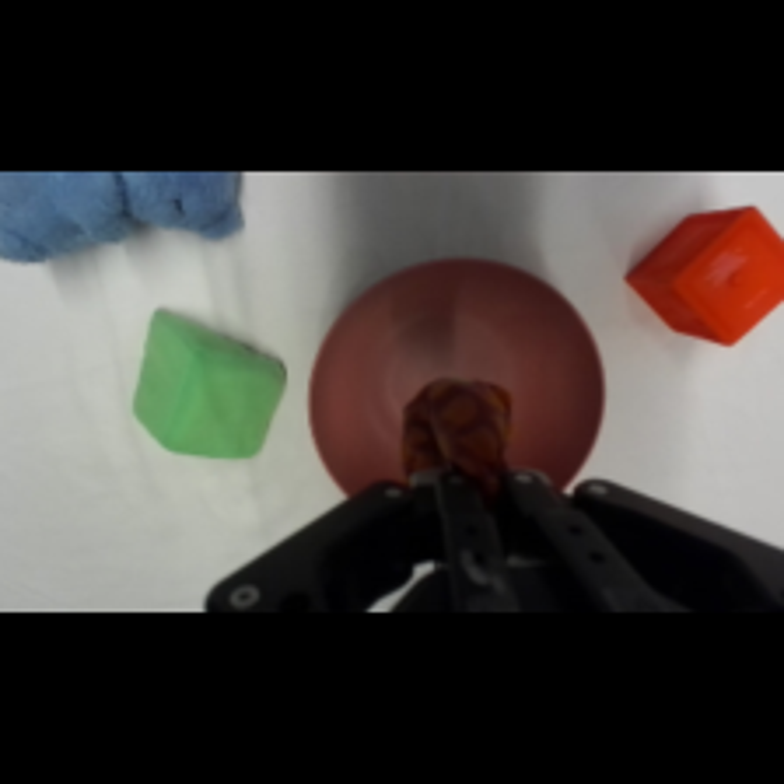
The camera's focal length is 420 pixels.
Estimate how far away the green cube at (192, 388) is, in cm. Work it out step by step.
Real size ≈ 9.4 cm
Edges: (142, 368), (272, 420)
Size in the image = √((272 − 142)² + (420 − 368)²) = 140 px
Depth = focal length × real size ÷ size in the image = 420 × 9.4 ÷ 140 = 28.2 cm
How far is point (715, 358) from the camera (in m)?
0.30
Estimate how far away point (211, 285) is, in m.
0.30
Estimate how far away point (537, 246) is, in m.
0.28
